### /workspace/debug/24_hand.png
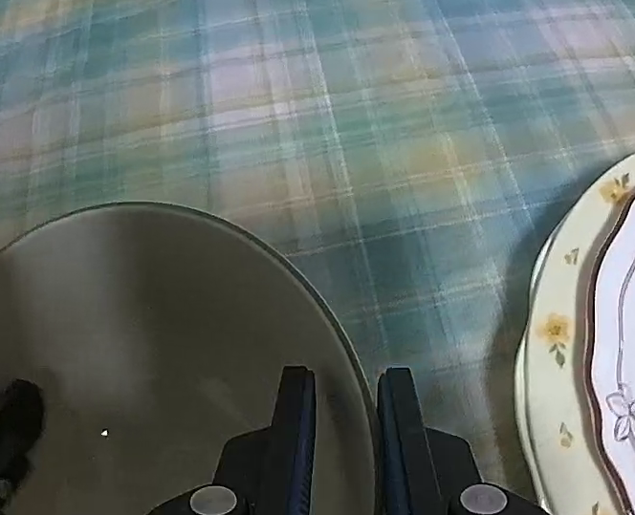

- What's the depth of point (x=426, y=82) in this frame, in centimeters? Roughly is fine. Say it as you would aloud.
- Twenty-eight centimetres
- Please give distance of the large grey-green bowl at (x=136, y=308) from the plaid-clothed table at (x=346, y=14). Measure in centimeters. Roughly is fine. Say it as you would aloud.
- Twenty-three centimetres
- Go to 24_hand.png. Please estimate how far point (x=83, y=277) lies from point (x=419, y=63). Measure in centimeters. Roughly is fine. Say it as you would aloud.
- Twenty-one centimetres
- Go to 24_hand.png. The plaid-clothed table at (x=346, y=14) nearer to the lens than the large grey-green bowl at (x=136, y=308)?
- No
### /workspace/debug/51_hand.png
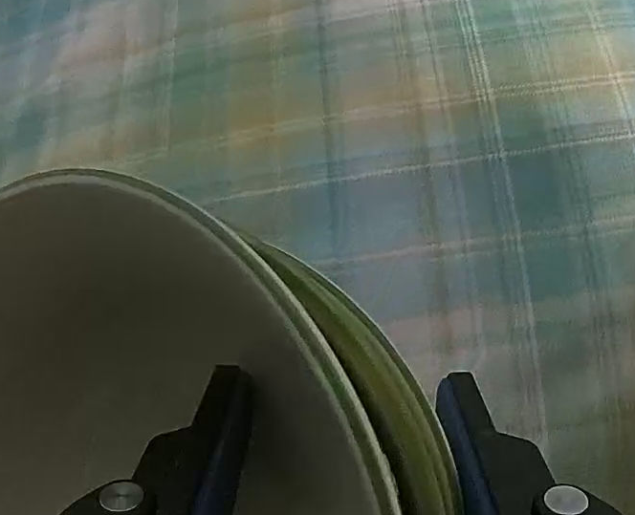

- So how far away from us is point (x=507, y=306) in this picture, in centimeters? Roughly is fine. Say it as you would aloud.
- Eighteen centimetres
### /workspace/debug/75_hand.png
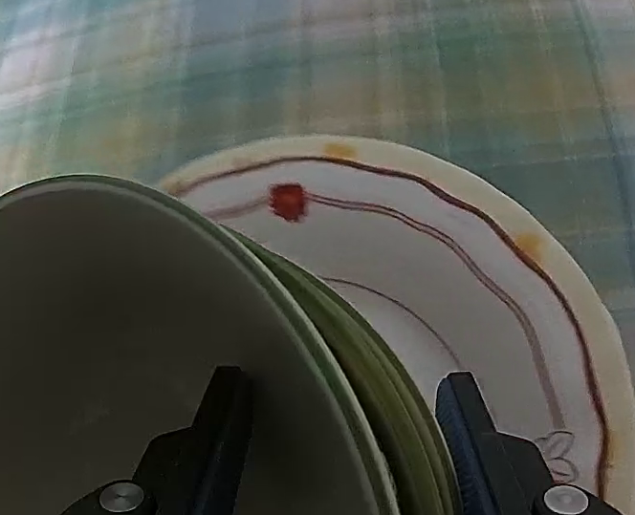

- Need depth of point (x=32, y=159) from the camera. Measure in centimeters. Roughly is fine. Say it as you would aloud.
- Twenty-eight centimetres
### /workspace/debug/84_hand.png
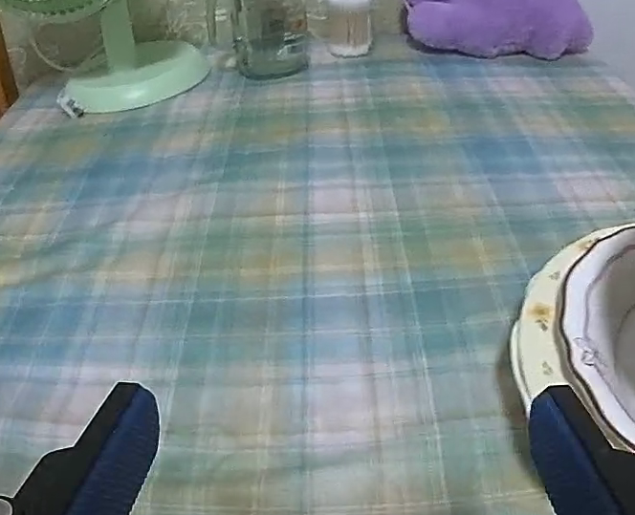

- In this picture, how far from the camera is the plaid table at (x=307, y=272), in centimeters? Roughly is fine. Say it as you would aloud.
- Thirty-six centimetres
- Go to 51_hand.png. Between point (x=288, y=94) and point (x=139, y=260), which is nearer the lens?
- Point (x=139, y=260)
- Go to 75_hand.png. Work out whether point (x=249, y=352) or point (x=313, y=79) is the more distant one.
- Point (x=313, y=79)
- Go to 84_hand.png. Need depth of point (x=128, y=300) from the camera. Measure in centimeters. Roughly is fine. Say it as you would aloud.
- Thirty-four centimetres
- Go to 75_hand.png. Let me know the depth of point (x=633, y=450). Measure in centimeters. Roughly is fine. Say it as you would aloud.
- Fourteen centimetres
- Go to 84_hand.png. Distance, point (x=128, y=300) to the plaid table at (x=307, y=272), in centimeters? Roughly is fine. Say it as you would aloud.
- Eleven centimetres
